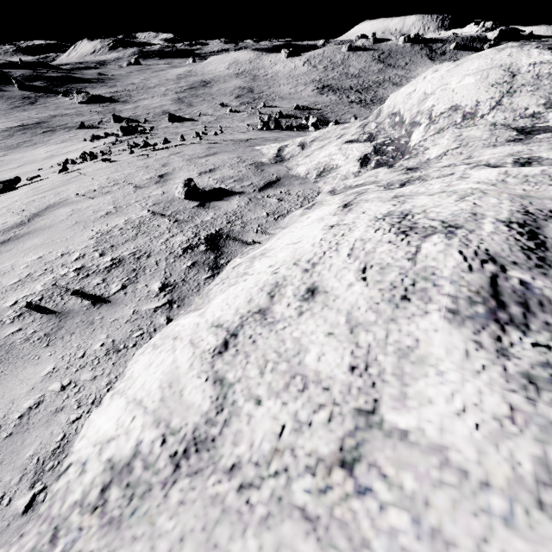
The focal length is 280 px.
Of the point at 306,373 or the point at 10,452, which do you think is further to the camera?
the point at 10,452

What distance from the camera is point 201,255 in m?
2.71

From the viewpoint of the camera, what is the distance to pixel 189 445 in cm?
107

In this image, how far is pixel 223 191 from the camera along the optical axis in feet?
15.0

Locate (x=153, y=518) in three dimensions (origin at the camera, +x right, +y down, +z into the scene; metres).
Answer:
(-0.39, 0.78, 0.89)

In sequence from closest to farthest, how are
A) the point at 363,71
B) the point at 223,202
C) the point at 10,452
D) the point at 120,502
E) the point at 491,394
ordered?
the point at 491,394 → the point at 120,502 → the point at 10,452 → the point at 223,202 → the point at 363,71

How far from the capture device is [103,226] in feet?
12.0

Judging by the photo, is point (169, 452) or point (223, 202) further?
point (223, 202)

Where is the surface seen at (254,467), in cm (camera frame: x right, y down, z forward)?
(-7, 65, 94)

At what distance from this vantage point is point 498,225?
1.45 metres

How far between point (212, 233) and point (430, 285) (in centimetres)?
244

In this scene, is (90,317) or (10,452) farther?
(90,317)

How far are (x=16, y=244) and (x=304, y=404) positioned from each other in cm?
427

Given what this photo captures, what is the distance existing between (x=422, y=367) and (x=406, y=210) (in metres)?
1.09

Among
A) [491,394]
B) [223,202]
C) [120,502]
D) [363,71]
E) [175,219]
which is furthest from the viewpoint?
[363,71]

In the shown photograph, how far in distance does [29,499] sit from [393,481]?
54.0 inches

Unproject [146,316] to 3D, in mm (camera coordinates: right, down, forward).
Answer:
(-932, 288, 1982)

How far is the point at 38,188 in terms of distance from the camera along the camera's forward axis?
25.5 feet

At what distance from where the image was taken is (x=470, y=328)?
108 cm

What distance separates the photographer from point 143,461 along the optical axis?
1.08m

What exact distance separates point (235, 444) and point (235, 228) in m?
2.53

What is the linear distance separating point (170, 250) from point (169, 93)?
89.8m

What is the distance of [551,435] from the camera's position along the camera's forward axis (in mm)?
793
